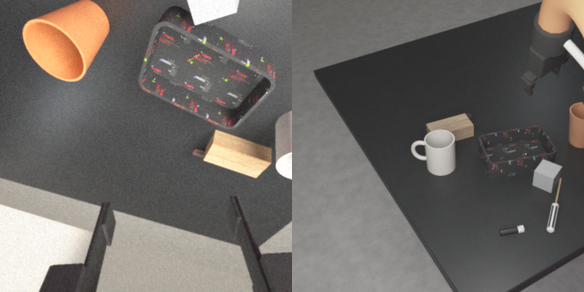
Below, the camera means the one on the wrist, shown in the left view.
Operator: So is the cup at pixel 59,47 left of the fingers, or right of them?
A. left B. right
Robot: A. left
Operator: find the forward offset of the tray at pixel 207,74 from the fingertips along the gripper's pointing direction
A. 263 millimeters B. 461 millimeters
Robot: A. 263 millimeters
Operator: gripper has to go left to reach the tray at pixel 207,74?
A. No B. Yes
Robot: A. No
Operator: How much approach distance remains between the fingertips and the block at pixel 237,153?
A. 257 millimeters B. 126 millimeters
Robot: A. 257 millimeters
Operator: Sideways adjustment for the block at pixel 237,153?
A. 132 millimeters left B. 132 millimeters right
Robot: B. 132 millimeters right
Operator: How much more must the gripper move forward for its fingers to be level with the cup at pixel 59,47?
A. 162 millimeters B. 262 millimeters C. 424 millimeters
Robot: B. 262 millimeters
